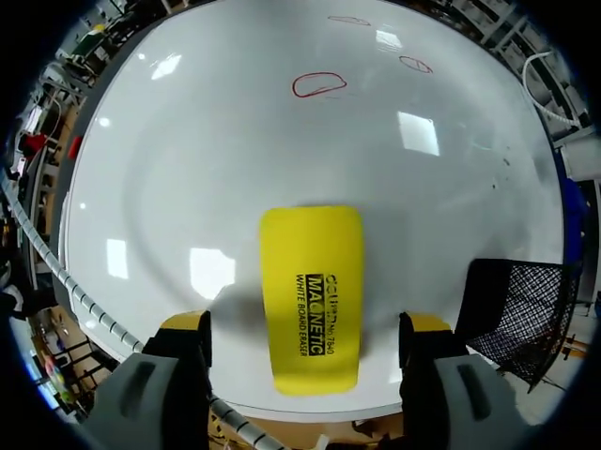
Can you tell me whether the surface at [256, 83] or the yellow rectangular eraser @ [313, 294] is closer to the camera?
The yellow rectangular eraser @ [313, 294]

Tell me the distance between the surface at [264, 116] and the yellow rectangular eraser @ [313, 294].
12.1 centimetres

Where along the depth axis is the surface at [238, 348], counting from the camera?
11.4 centimetres

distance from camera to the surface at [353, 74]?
12.6 centimetres

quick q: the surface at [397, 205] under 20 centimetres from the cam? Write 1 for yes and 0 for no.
1

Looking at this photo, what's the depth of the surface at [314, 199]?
12.0 centimetres

